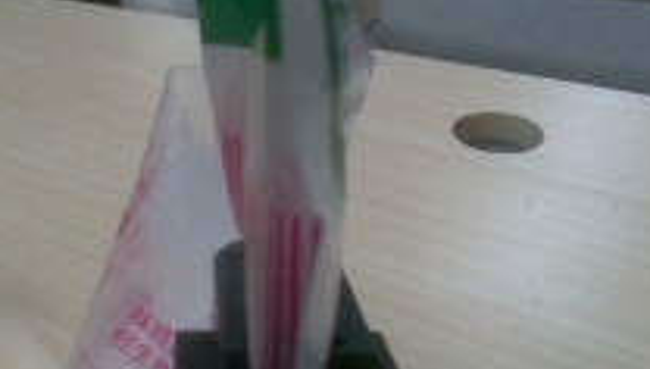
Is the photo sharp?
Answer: No, it's rather blurry and low in detail, especially on the printed plastic.
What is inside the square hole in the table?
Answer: The hole in the table is oval rather than square, and nothing can be seen in it.
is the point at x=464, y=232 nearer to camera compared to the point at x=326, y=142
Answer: No.
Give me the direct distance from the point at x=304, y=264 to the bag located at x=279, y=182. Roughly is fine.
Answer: About 0.01 m.
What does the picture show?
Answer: Dark gripper jaws are at a piece of thin, printed plastic packaging above a pale wood-grain table, with more translucent packaging on the left.
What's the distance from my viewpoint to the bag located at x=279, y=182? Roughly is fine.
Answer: About 0.07 m.
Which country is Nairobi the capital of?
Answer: Kenya
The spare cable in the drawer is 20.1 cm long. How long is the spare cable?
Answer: 20.1 cm
